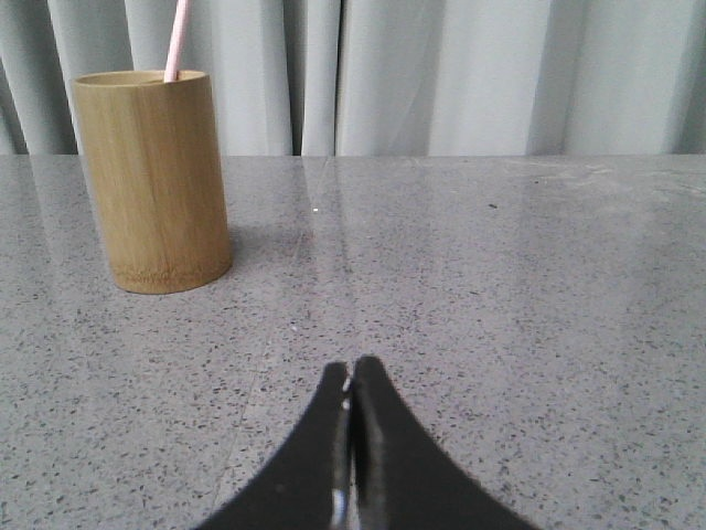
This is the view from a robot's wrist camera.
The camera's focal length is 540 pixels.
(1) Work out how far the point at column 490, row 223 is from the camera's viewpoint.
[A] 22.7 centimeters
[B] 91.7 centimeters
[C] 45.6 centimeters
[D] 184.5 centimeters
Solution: [C] 45.6 centimeters
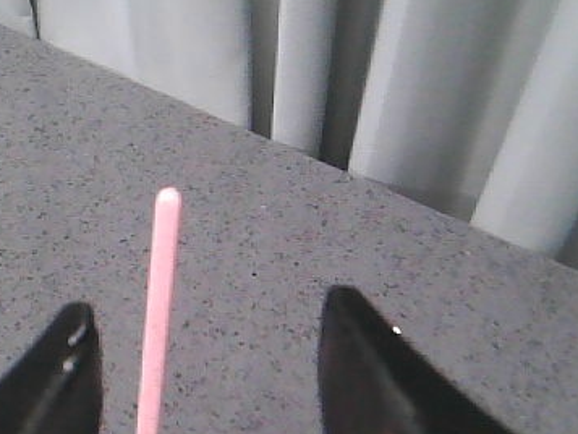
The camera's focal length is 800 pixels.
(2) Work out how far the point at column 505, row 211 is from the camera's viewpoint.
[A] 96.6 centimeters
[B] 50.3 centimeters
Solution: [B] 50.3 centimeters
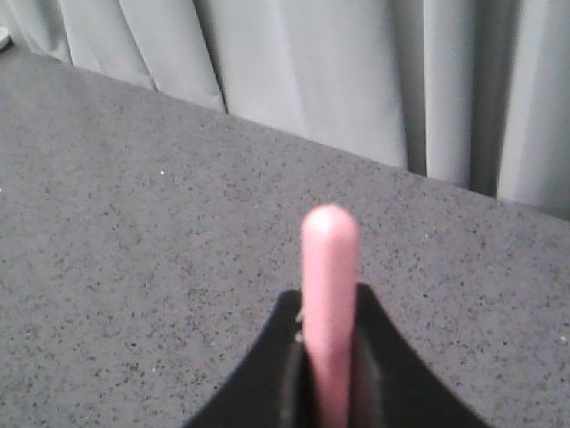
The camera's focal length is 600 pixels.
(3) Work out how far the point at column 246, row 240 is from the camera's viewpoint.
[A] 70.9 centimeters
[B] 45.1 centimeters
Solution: [B] 45.1 centimeters
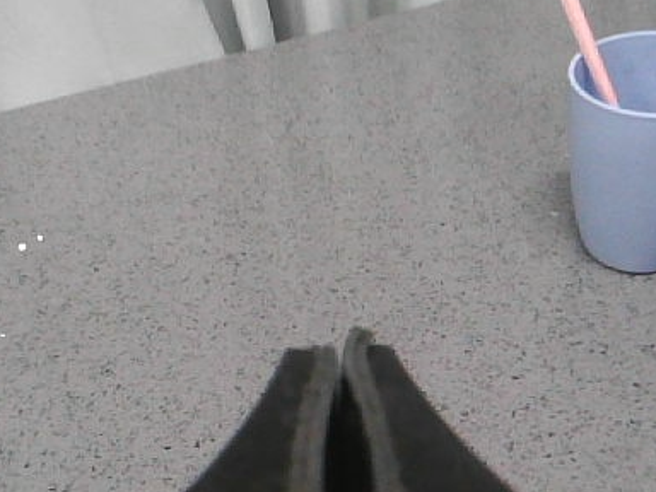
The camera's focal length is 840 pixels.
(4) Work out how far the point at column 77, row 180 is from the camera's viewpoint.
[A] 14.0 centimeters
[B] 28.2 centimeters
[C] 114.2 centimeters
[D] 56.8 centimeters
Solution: [D] 56.8 centimeters
